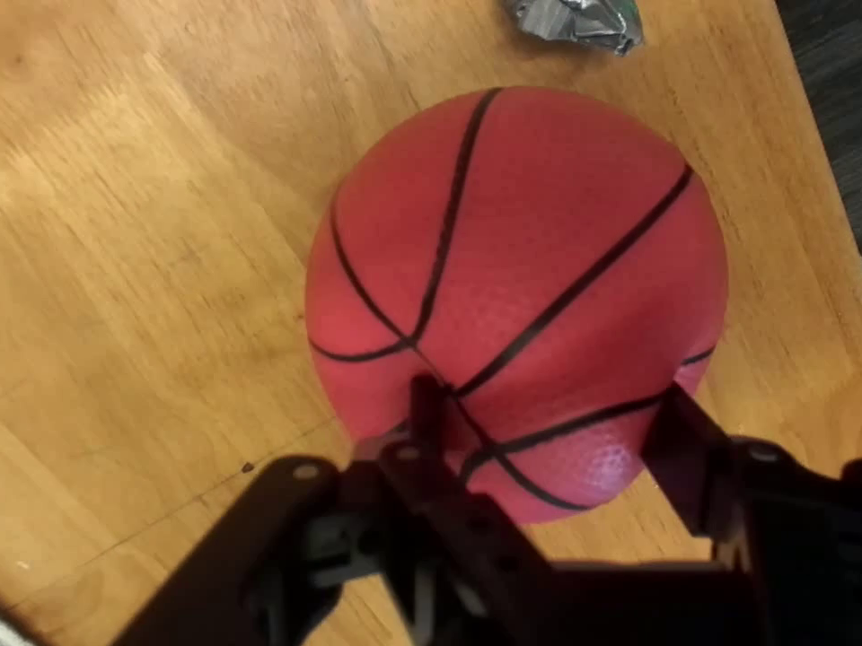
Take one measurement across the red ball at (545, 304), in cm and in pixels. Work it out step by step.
Physical size: about 10.2 cm
Endpoints: (334, 198), (699, 381)
Size in the image = sqrt((699 - 334)^2 + (381 - 198)^2) = 408 px
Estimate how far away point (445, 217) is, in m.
0.146
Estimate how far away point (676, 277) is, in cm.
14.6
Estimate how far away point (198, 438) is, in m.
0.307
